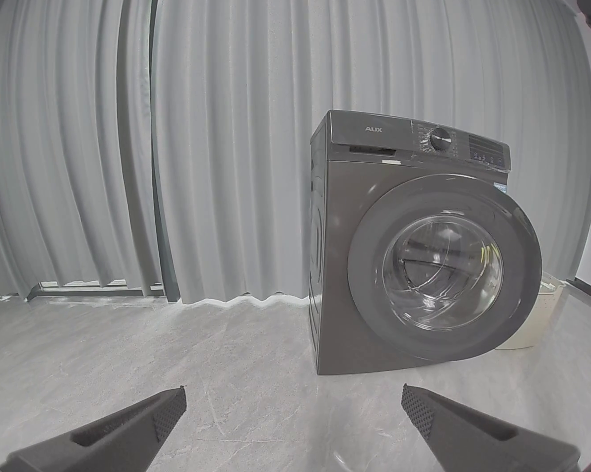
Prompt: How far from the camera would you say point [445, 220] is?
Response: roughly 60.5 cm

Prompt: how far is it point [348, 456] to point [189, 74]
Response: roughly 158.1 cm

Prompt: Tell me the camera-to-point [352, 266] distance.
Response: roughly 59.5 cm

